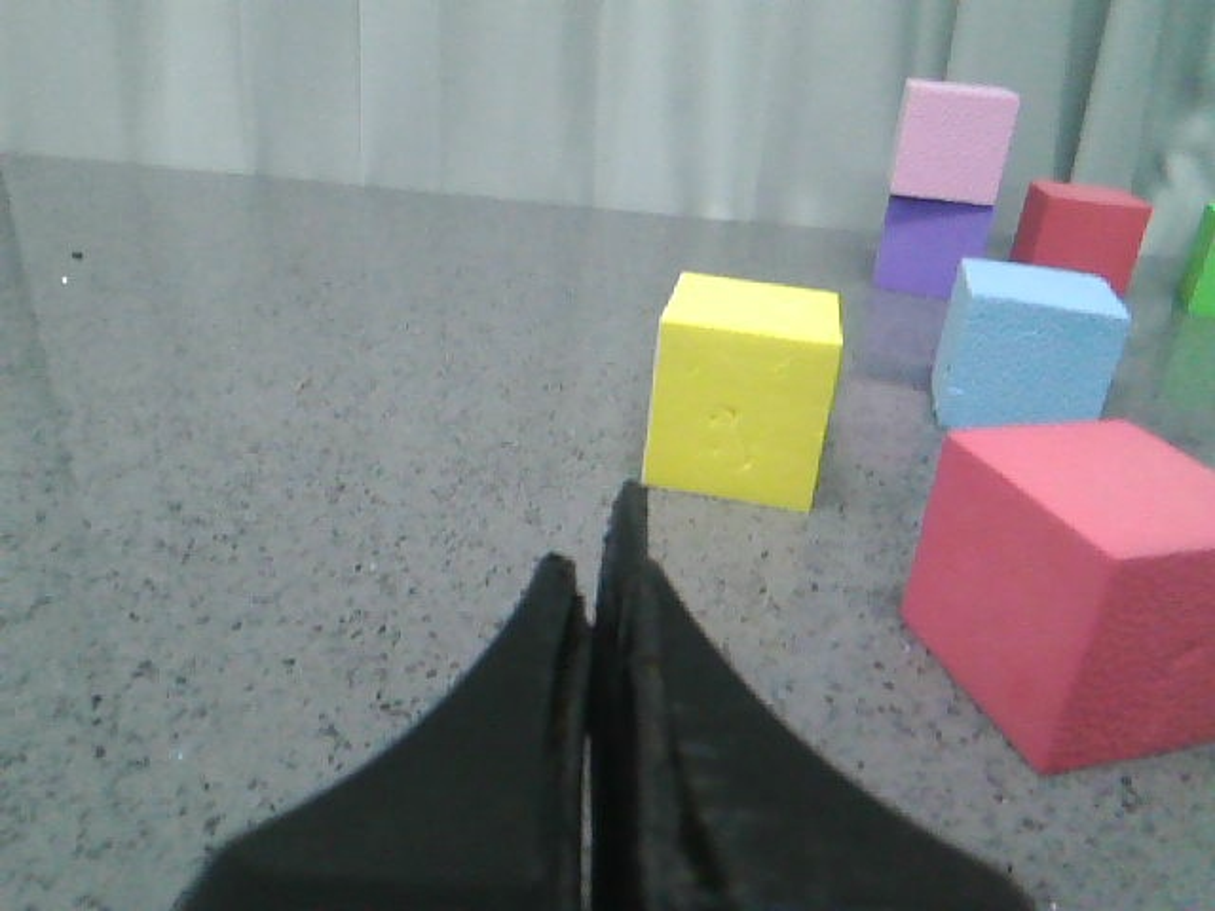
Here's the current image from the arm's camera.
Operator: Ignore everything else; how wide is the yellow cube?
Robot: Around 6.0 cm
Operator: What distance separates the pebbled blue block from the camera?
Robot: Around 37.8 cm
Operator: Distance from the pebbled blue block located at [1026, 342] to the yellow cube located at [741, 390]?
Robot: Around 14.3 cm
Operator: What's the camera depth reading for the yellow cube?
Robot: Around 31.1 cm
